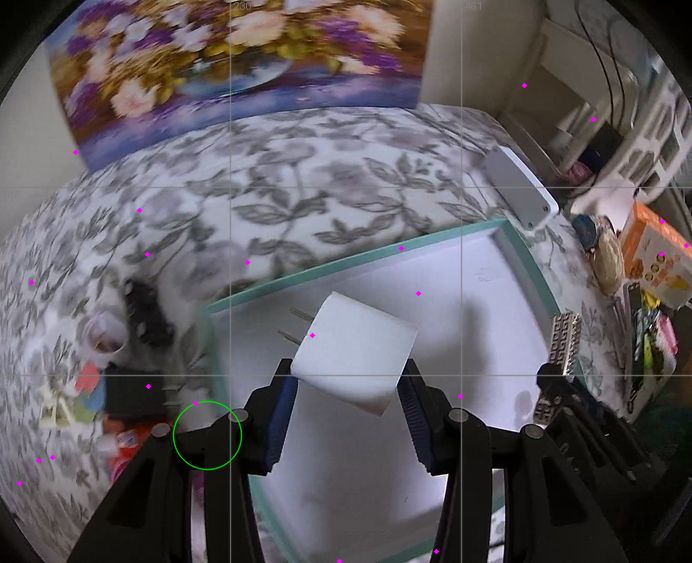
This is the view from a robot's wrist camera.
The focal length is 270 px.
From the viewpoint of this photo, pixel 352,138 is 29.7 cm away.
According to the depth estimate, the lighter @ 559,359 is 13.3 cm from the camera.
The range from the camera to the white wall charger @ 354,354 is 10.1 cm.
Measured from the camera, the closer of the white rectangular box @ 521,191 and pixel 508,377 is pixel 508,377.
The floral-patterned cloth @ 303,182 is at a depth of 26.3 cm.
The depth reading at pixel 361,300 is 21.5 cm.
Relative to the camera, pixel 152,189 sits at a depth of 25.2 cm.
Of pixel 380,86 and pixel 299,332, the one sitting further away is pixel 380,86.
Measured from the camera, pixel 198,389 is 18.2 cm away.
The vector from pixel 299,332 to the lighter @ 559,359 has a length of 19.4 cm.
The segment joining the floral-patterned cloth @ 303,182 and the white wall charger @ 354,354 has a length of 22.3 cm.
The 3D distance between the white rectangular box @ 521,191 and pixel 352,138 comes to 22.4 cm.
